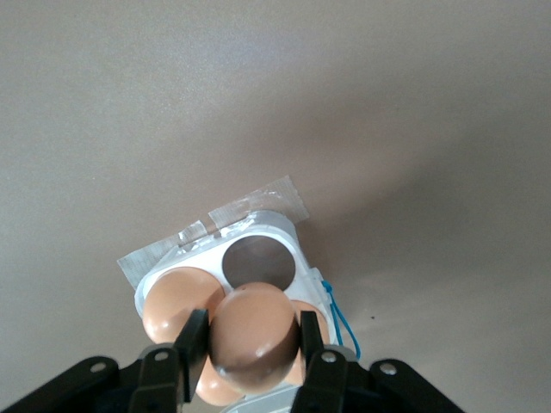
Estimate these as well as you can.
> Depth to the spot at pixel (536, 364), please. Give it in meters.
around 0.239 meters
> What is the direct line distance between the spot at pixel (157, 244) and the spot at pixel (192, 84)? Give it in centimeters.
around 10.5 centimeters
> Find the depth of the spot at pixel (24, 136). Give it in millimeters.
around 202 millimeters
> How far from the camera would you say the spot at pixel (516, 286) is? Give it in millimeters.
around 222 millimeters
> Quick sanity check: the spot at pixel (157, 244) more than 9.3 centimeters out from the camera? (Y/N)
Y
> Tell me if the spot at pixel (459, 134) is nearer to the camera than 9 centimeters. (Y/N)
N
